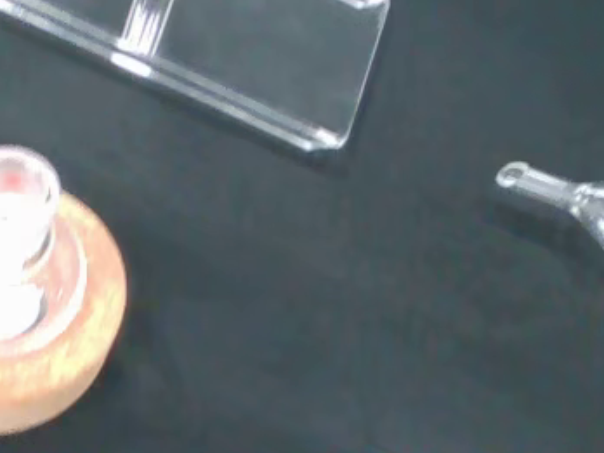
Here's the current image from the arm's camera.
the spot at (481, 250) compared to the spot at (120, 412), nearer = spot at (120, 412)
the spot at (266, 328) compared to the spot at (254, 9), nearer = spot at (266, 328)
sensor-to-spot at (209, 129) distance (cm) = 43.3
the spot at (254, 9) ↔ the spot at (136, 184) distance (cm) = 11.1
